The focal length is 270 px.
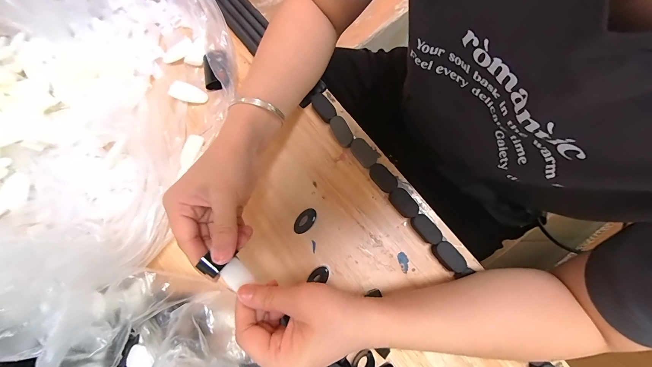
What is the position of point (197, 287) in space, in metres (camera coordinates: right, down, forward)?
(-0.133, 0.107, 0.284)

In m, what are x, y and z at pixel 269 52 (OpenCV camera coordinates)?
(-0.061, -0.143, 0.299)

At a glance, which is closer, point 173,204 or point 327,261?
point 173,204

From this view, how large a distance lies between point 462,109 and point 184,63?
1.170ft

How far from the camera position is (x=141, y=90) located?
0.361 m

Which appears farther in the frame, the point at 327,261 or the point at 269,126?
the point at 327,261

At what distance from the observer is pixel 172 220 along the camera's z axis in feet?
0.737

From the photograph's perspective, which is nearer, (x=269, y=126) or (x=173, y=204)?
(x=173, y=204)

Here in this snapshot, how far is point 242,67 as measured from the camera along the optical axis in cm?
37.7

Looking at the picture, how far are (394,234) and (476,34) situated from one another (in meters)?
0.209

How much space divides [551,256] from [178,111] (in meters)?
0.588

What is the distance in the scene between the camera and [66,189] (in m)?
0.333

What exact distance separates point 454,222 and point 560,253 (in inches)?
6.13

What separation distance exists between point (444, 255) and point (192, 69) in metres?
0.395

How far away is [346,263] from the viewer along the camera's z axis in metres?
0.318

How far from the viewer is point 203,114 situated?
0.358 m

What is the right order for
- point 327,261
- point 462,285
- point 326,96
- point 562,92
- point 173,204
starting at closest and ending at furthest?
point 562,92
point 173,204
point 462,285
point 327,261
point 326,96

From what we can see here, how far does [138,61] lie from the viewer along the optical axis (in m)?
0.367

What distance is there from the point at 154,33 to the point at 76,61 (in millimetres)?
103

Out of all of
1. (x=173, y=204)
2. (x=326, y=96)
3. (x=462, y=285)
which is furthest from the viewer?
(x=326, y=96)

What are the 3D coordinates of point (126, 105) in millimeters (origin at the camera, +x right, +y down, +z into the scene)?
(-255, -100, 351)

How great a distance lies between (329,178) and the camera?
0.337 m

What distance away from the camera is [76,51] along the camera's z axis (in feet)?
1.198
